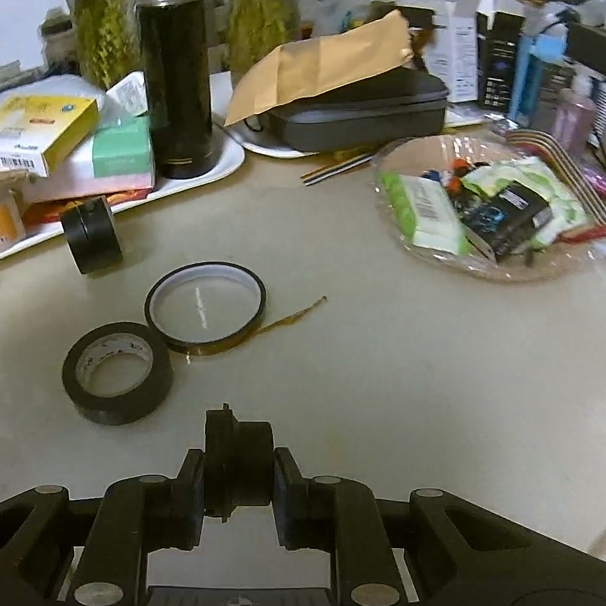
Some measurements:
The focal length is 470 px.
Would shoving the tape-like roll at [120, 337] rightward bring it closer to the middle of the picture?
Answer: yes
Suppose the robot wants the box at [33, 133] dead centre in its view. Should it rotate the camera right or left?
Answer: left
